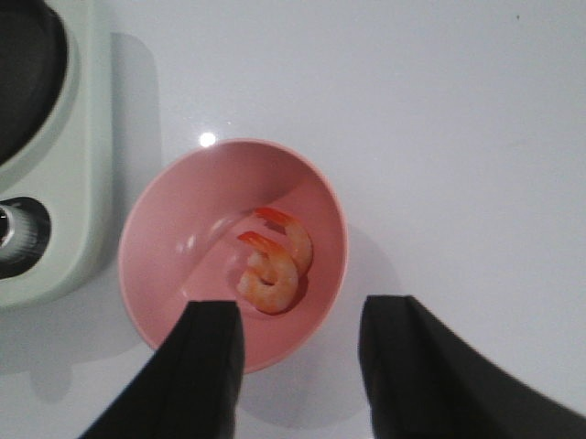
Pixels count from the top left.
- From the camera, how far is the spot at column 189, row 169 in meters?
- 0.280 meters
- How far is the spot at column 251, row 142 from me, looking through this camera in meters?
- 0.267 meters
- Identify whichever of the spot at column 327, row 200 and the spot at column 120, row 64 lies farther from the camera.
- the spot at column 120, row 64
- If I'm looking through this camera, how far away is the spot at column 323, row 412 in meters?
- 0.277 meters
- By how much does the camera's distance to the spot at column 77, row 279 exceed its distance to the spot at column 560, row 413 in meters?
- 0.212 meters
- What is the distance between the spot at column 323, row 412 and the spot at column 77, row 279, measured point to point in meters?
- 0.171 meters
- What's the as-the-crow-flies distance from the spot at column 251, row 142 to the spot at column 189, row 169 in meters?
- 0.045 meters
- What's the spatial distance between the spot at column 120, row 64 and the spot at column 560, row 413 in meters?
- 0.391 meters
